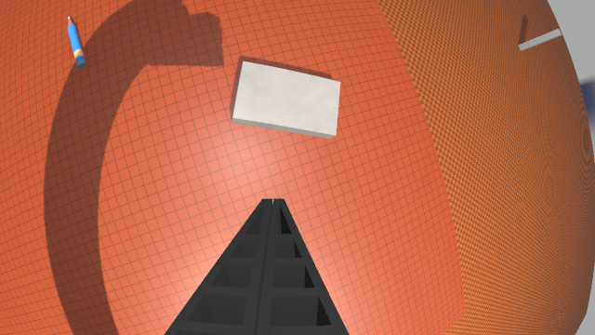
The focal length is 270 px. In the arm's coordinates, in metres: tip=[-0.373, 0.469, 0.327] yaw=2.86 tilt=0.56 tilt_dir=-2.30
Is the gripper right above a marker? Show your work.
Marker: at (75, 45)
Where the gripper would land: (240, 193)
Error right in the picture: about -0.267 m
Error up in the picture: about 0.220 m
Picture right, in the arm's axes = (cos(yaw), sin(yaw)) = (cos(2.86), sin(2.86)) = (-0.961, 0.278)
Picture up, in the arm's axes = (-sin(yaw), cos(yaw)) = (-0.278, -0.961)
Move = error right * picture right + error up * picture up = -0.267 * (-0.961, 0.278) + 0.220 * (-0.278, -0.961) = (0.195, -0.286) m
Target = tip + move = (-0.373, 0.469) + (0.195, -0.286) = (-0.178, 0.183) m
Distance to move = sqrt(0.195^2 + (-0.286)^2) = 0.346 m
Lined up (within 0.02 m)? 0.346 >= 0.02, so no
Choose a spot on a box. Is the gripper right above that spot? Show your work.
Box: at (286, 100)
Where the gripper would land: (240, 193)
Error right in the picture: about 0.058 m
Error up in the picture: about 0.120 m
Picture right, in the arm's axes = (cos(yaw), sin(yaw)) = (cos(2.86), sin(2.86)) = (-0.961, 0.278)
Picture up, in the arm's axes = (-sin(yaw), cos(yaw)) = (-0.278, -0.961)
Move = error right * picture right + error up * picture up = 0.058 * (-0.961, 0.278) + 0.120 * (-0.278, -0.961) = (-0.089, -0.099) m
Target = tip + move = (-0.373, 0.469) + (-0.089, -0.099) = (-0.462, 0.370) m
Distance to move = sqrt((-0.089)^2 + (-0.099)^2) = 0.133 m
Lined up (within 0.02 m)? 0.133 >= 0.02, so no
